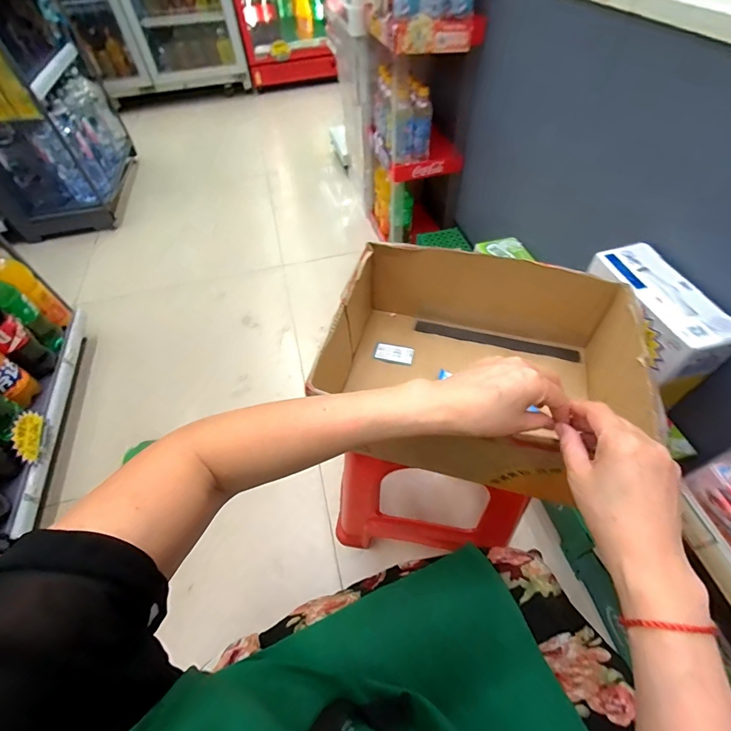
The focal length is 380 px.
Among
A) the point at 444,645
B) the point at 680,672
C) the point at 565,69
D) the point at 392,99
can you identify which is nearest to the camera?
the point at 680,672

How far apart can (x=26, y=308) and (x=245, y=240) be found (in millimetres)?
926

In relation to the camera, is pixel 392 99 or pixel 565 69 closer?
pixel 565 69

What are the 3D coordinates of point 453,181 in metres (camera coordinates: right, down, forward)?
(0.316, -0.661, 1.363)

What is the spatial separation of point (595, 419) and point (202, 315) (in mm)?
1440

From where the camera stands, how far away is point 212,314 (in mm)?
1469

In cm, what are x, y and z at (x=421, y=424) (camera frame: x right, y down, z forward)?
(4.6, 4.8, 30.7)

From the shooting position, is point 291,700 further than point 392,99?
No

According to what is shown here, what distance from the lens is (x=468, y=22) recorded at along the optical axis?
3.322ft

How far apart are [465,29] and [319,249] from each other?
120.1 cm

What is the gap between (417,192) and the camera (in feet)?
5.605

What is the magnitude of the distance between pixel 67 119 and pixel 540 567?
227.8 cm

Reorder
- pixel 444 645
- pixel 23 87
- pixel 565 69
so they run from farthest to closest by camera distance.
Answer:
pixel 23 87, pixel 565 69, pixel 444 645

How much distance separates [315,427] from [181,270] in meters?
1.798

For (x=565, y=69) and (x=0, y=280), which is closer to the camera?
(x=565, y=69)

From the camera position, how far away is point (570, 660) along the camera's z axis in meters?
0.426

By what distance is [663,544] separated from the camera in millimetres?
248

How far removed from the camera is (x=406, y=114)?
1.185 m

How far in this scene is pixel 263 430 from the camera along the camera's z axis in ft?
0.985

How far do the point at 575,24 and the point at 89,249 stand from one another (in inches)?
74.40

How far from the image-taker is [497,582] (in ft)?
1.452

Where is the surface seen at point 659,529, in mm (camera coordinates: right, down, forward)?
(196, 109, 252)

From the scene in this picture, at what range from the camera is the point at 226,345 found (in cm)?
143.9
